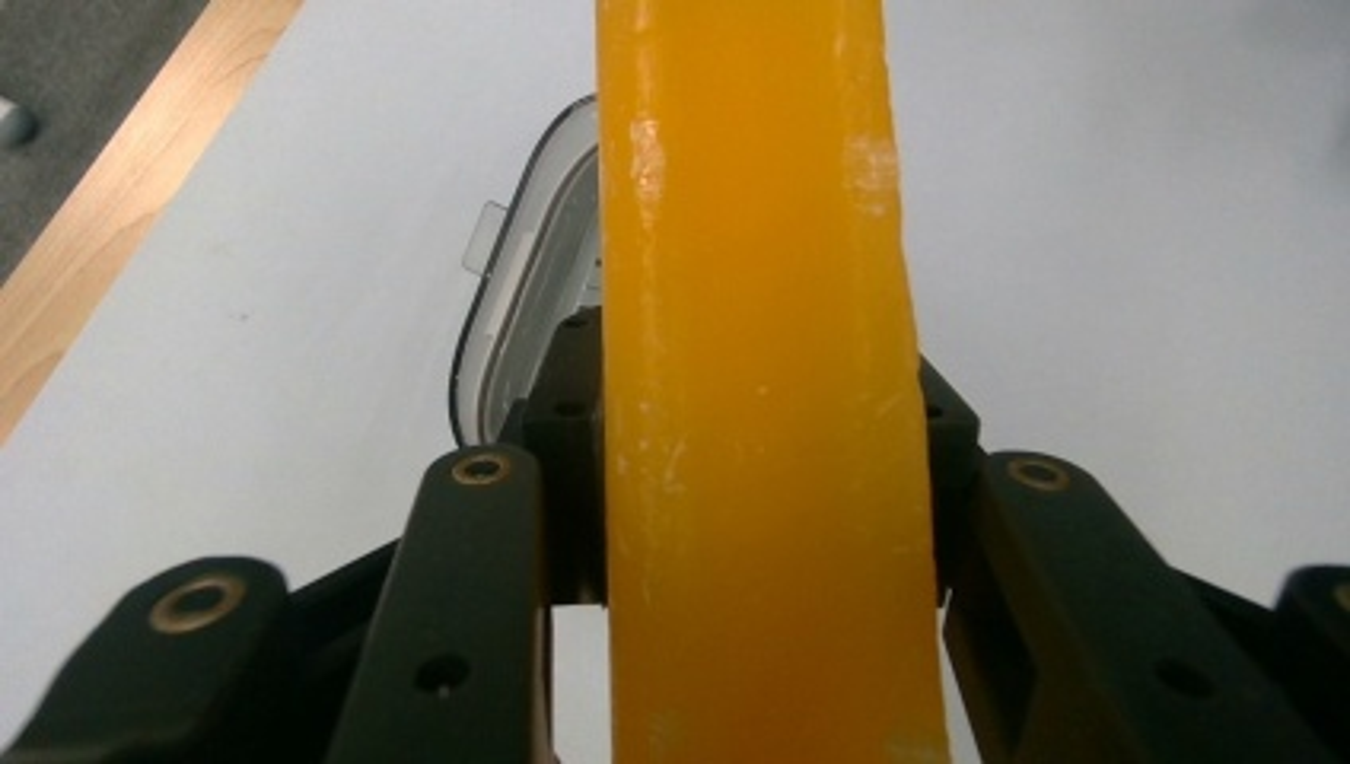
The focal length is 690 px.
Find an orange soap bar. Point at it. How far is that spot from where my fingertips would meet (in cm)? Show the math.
Where the fingertips would meet: at (705, 352), depth ~ 10.8 cm
Orange soap bar: at (765, 463), depth ~ 7.2 cm
Ahead = object depth - fingertip depth = 7.2 - 10.8 = -3.6 cm
Right of the fingertips ~ 0.5 cm
Down from the fingertips ~ 1.3 cm
Straight-line distance = sqrt(ahead**2 + right**2 + down**2) = sqrt((-3.6)**2 + 0.5**2 + 1.3**2) = 3.9 cm
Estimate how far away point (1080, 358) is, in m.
0.23
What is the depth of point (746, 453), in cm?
7.2
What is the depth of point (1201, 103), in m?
0.25
